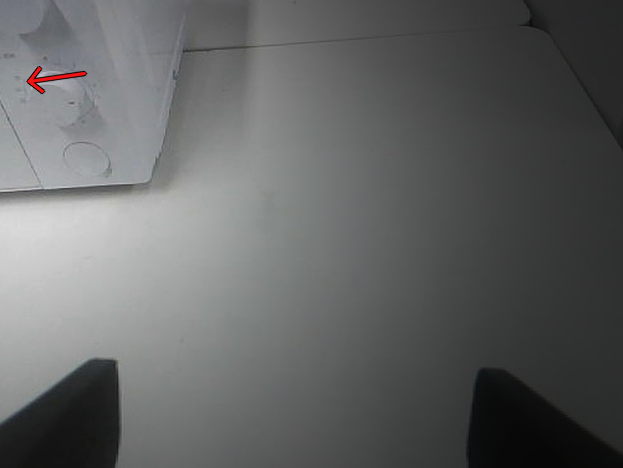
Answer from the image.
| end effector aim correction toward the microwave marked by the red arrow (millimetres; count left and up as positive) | 191, 21 |
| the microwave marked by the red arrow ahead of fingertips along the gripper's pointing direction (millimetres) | 373 |
